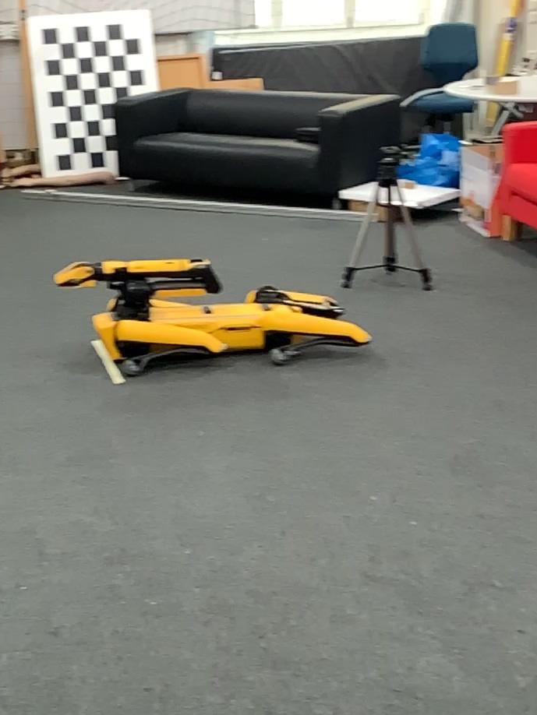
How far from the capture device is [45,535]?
11.7 feet

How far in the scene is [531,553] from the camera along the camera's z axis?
11.4 ft

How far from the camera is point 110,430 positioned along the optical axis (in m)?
4.30

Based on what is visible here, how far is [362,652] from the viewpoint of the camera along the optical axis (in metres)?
3.01

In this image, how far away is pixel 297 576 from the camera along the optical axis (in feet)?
11.0

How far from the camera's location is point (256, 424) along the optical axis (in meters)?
4.36

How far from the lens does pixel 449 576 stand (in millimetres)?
3351
